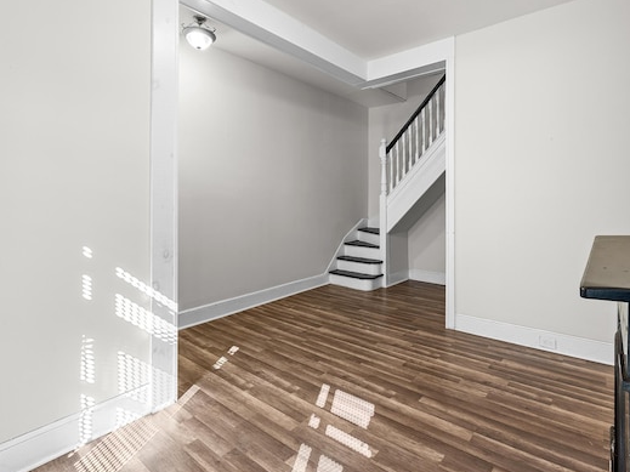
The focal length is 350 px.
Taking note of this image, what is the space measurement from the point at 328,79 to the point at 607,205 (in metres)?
3.31

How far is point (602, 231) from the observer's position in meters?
2.59

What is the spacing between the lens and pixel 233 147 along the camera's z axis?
12.8 ft

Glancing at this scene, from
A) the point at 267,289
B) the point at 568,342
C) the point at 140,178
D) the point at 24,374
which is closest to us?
the point at 24,374

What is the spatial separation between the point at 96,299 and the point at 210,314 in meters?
1.93

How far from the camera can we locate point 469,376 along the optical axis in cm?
248

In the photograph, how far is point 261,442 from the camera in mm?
1843

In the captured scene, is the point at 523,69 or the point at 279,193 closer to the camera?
the point at 523,69

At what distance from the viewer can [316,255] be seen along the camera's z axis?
5.06 meters

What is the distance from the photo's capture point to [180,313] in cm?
346

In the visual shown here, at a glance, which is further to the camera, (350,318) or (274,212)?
(274,212)

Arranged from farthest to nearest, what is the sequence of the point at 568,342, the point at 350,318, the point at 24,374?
the point at 350,318 > the point at 568,342 > the point at 24,374

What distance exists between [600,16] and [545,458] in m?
2.98

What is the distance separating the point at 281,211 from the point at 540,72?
3055 millimetres

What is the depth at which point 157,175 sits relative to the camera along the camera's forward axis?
2073 mm

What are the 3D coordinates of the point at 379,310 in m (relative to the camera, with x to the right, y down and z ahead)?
(0.72, 0.82, 3.97)

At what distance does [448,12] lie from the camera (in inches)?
109

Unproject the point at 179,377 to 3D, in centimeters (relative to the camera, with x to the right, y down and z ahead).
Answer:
(-96, 99, 254)

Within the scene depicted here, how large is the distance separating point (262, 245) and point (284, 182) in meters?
0.89

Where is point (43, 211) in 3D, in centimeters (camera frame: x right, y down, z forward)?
(-129, -12, 168)

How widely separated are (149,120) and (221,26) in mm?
1675

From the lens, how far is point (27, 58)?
1591 millimetres

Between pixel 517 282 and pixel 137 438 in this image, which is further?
pixel 517 282
